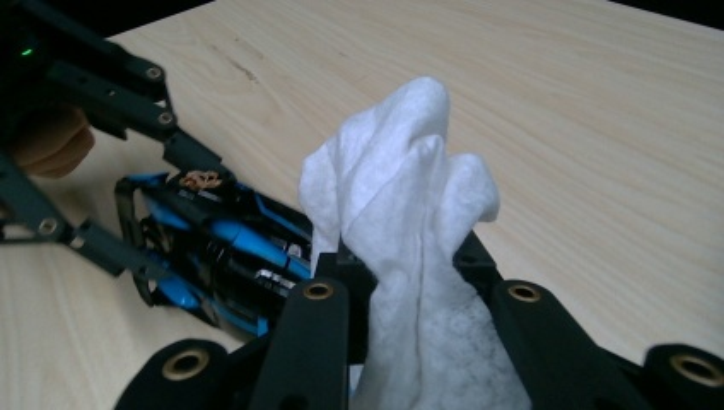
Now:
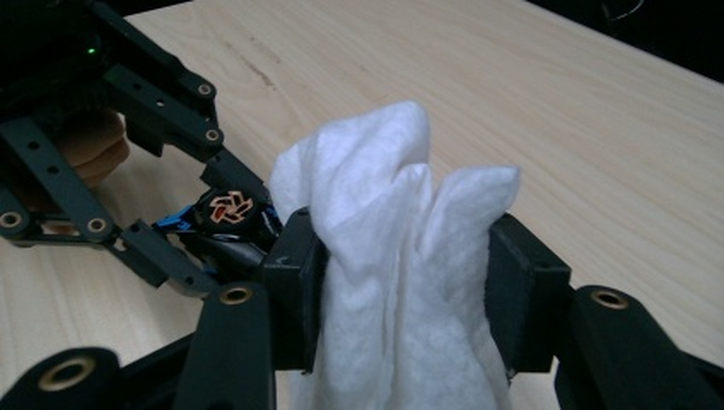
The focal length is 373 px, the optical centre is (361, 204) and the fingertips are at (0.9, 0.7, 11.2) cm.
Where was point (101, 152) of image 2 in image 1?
[65, 144]
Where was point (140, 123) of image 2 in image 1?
[97, 114]
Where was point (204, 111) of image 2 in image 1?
[157, 96]
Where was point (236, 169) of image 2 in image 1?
[192, 149]
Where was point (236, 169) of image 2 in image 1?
[192, 149]
